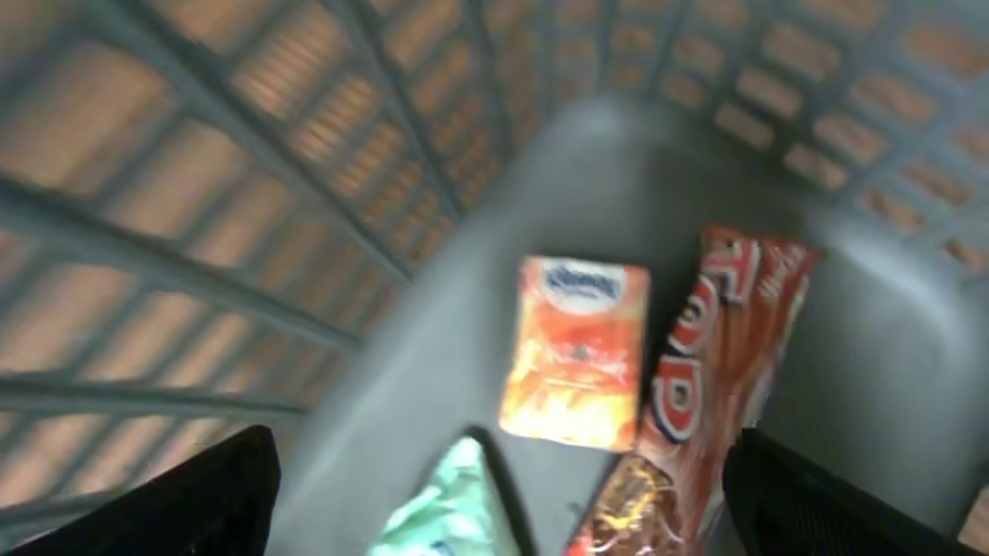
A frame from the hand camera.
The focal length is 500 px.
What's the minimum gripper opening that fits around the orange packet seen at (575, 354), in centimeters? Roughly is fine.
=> It's about 5 centimeters across.
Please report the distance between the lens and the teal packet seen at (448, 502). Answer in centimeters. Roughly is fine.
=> Approximately 19 centimeters.
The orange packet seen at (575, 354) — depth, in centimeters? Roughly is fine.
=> That's 20 centimeters.
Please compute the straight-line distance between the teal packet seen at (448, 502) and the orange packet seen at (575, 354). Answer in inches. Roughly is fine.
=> Straight line: 3 inches.
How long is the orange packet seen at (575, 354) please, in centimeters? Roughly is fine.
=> Somewhere around 7 centimeters.
